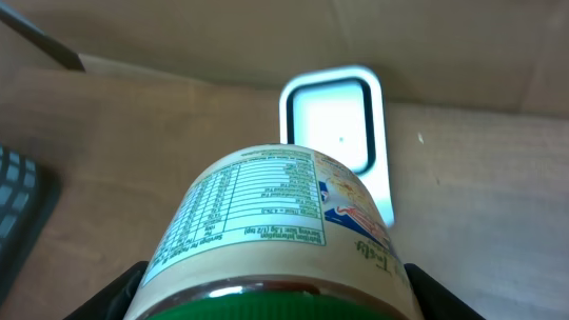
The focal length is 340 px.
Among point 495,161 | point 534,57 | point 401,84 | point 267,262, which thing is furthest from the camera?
point 401,84

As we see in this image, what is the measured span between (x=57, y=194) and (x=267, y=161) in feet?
1.740

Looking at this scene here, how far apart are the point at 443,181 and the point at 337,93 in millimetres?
128

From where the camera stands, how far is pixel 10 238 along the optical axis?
17.57 inches

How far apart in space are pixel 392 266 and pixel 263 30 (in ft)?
0.955

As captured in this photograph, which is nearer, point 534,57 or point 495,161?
point 534,57

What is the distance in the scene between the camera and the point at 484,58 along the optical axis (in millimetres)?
261

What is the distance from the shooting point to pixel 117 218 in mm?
439

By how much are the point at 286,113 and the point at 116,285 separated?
23.6 cm

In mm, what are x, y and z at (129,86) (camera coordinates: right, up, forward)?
(-250, 118, 547)

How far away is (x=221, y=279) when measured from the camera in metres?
0.062

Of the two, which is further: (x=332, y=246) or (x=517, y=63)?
(x=517, y=63)

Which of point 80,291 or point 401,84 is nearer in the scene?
point 401,84

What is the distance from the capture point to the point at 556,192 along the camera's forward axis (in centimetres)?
27.2

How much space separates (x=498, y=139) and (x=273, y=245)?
1.019 feet

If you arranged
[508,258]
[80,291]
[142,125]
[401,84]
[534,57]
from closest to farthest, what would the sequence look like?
[534,57], [508,258], [401,84], [80,291], [142,125]

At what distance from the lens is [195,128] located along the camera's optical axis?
0.452 meters

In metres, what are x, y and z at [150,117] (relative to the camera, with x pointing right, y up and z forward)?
(-0.196, 0.062, 0.497)

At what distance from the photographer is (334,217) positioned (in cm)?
7.7

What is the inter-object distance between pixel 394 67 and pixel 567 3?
129 mm

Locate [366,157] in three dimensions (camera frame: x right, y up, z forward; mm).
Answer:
(64, 2, 266)

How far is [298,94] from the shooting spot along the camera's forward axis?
0.971 feet

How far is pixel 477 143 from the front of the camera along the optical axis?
12.24 inches
